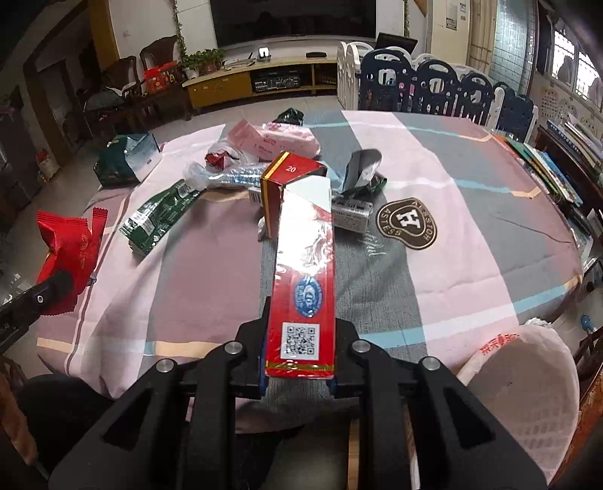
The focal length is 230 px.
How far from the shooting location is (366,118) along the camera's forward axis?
0.447 metres

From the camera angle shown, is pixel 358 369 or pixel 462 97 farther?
pixel 462 97

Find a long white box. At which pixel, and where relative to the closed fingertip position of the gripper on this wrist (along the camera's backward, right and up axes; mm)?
[352,211], offset (-94, 52, 69)

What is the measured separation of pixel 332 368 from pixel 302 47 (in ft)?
8.881

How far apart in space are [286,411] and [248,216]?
8.51 inches

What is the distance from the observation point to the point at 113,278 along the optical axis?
23.2 cm

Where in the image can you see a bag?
(524, 392)

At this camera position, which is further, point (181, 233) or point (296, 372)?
point (181, 233)

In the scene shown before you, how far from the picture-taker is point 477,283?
19.5 centimetres

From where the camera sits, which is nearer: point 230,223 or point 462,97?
point 230,223

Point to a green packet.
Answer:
(158, 216)

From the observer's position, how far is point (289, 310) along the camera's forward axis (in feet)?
0.251

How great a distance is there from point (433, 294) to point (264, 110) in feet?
6.694

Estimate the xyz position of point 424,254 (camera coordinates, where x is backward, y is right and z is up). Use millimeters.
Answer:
(-225, 136, -11)

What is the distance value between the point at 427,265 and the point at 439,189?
0.144 metres

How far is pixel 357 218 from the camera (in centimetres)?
22.4

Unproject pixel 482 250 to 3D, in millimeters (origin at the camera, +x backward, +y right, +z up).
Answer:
(-219, 225, -8)

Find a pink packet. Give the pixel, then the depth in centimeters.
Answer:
[279,139], 30.5 centimeters

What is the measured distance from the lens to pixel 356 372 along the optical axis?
67 mm

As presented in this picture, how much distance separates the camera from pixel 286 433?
0.142m

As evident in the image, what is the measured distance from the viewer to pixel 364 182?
210mm

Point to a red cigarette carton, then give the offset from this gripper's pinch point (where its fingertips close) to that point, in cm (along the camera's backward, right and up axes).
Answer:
[303,264], offset (4.4, 0.1, 2.9)
